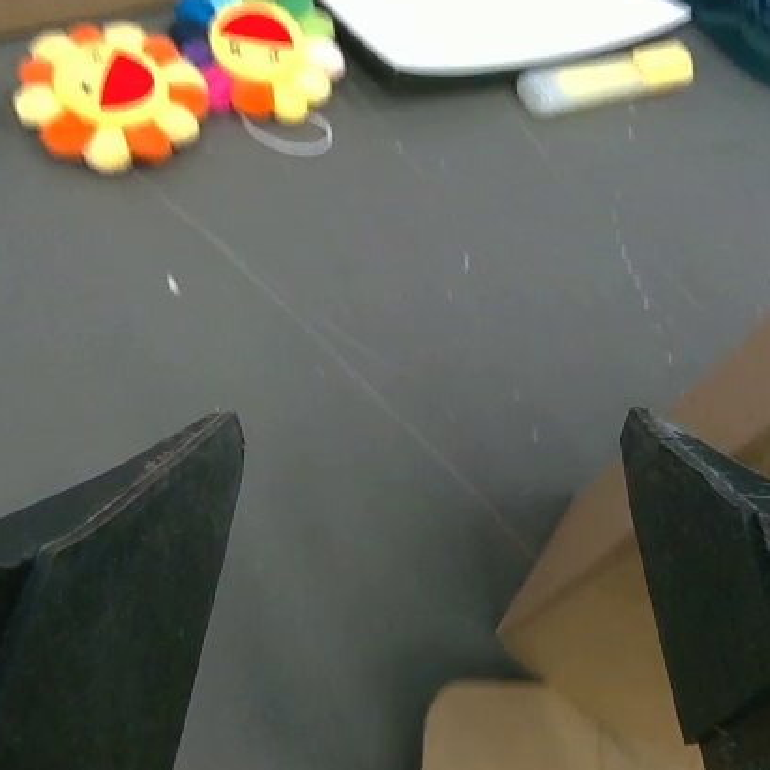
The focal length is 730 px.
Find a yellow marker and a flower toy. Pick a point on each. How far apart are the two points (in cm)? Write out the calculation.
Yellow marker: pixel (662, 66), depth: about 39.5 cm
Flower toy: pixel (111, 98), depth: about 26.5 cm
Gap in the image plane: about 25.0 cm
Depth gap = 39.5 - 26.5 = 13.0 cm
Distance = sqrt(gap in the image plane^2 + depth gap^2) = sqrt(25.0^2 + 13.0^2) = 28.2 cm
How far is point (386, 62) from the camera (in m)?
0.315
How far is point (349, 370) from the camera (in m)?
0.253
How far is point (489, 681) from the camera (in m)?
0.209
